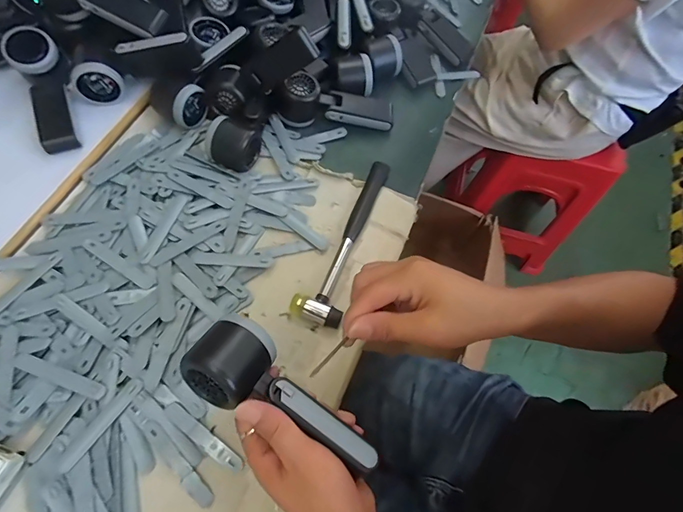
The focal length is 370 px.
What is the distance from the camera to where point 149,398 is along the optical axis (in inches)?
14.80

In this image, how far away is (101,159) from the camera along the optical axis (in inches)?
18.96

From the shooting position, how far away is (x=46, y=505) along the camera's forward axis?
0.330 m

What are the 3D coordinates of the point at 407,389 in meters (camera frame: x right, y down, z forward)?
(0.099, 0.202, 0.565)

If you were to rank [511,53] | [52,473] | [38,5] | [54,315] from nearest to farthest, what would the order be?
[52,473] < [54,315] < [38,5] < [511,53]

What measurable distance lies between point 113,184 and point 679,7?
2.735 ft

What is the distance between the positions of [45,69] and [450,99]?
1.828 feet

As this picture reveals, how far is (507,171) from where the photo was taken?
3.158 ft

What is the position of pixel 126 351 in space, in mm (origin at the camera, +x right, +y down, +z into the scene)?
(-222, 98, 386)

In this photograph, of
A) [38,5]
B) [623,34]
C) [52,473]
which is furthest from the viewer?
[623,34]

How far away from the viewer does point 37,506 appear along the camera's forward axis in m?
0.331

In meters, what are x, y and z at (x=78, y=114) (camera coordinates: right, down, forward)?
(-0.347, -0.188, 0.494)

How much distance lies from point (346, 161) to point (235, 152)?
0.496 feet

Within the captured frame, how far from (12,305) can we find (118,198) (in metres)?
0.156

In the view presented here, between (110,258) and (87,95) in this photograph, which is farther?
(87,95)

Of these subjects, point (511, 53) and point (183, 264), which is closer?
point (183, 264)

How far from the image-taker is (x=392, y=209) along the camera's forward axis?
498 millimetres

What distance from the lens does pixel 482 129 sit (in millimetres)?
862

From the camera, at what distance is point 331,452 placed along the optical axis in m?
0.281

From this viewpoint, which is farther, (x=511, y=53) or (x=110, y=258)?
(x=511, y=53)

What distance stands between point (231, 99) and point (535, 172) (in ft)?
2.468

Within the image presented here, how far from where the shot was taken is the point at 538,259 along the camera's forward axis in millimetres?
1171

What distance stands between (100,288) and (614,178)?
41.27 inches
